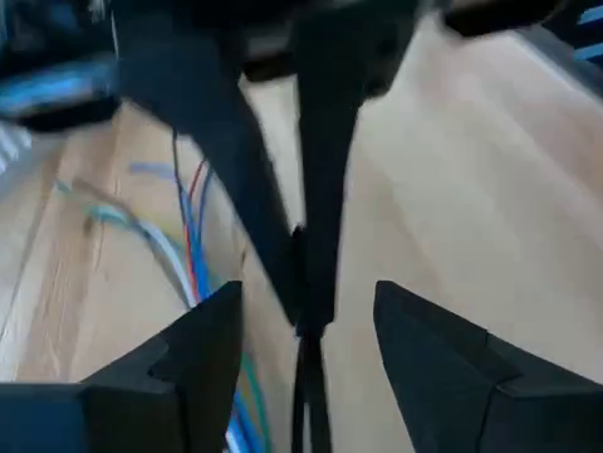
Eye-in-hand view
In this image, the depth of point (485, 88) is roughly 29.2 cm.
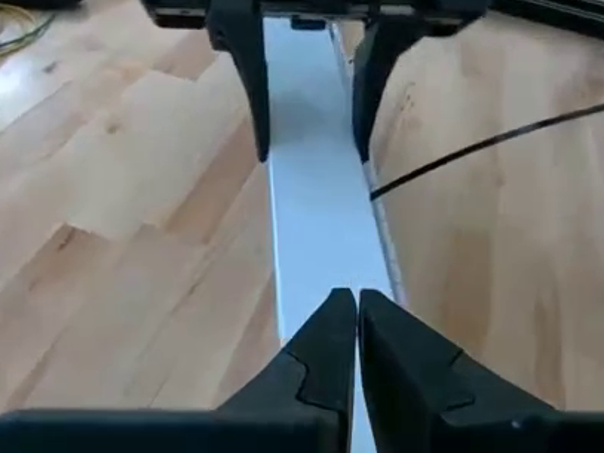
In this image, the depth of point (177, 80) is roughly 43.6 cm.
